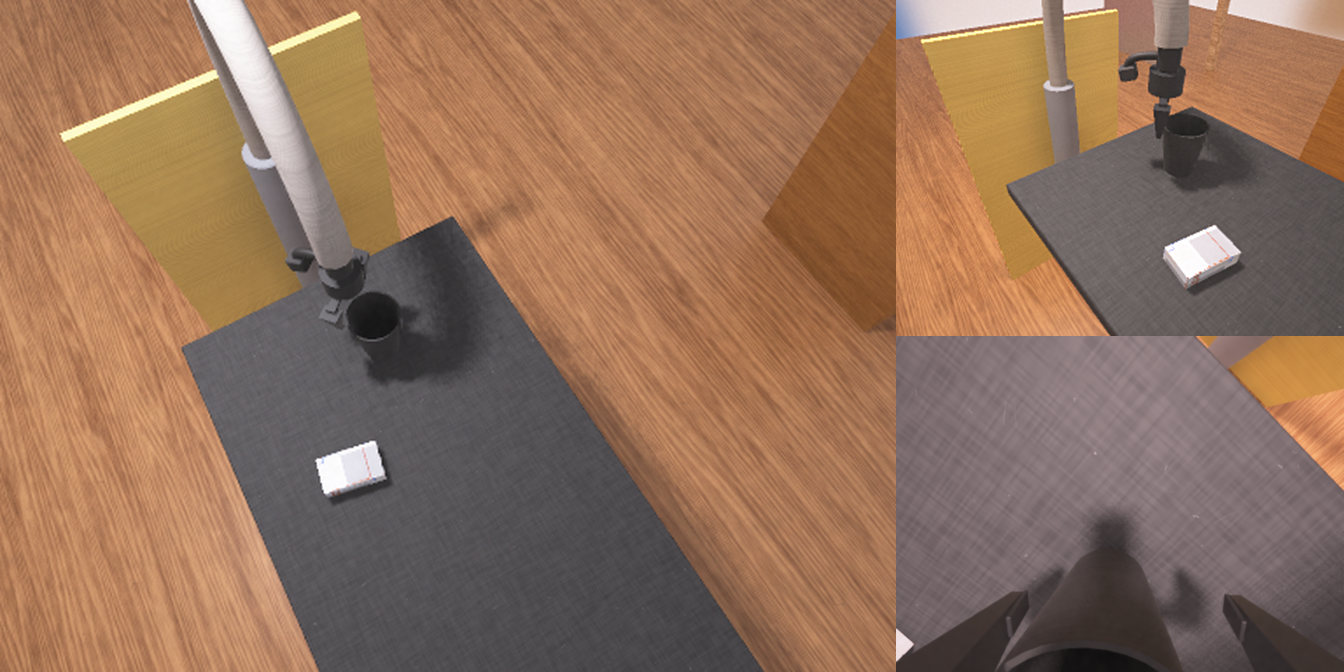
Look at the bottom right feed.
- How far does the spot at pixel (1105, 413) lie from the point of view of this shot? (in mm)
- 163 mm.
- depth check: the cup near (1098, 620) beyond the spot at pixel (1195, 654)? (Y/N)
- N.
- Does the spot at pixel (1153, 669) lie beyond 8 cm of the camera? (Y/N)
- Y.
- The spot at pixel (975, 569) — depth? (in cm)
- 19.4 cm or so.
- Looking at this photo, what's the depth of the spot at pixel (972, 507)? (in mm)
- Close to 181 mm.
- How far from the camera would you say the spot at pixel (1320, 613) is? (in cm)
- 19.6 cm or so.
